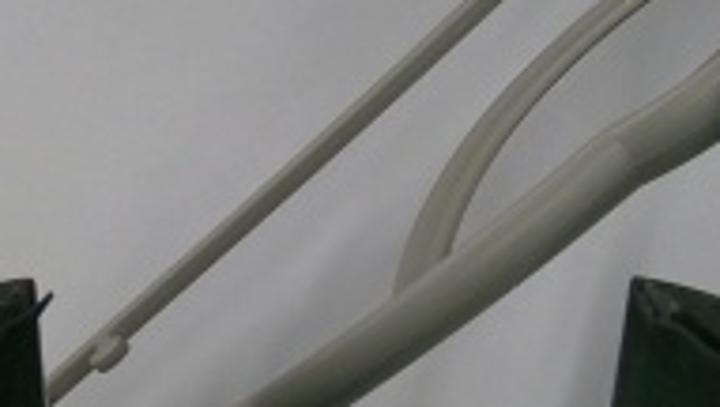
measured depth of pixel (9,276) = 287 mm
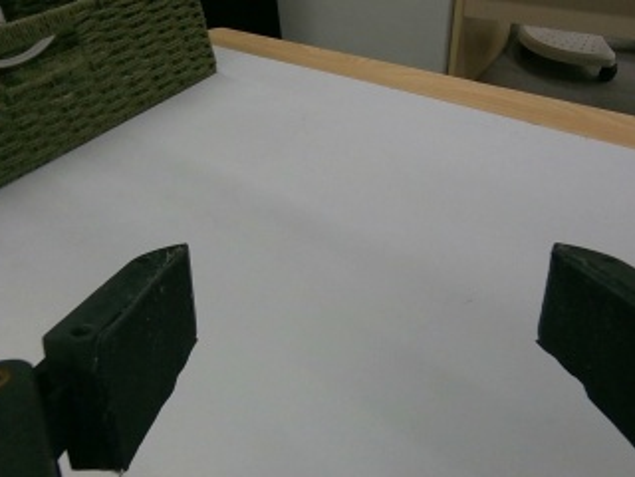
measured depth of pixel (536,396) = 218 mm
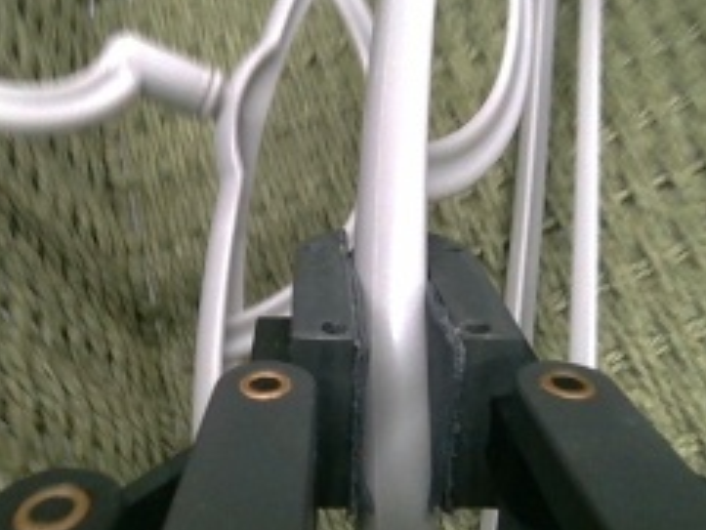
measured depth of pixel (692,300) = 192 mm
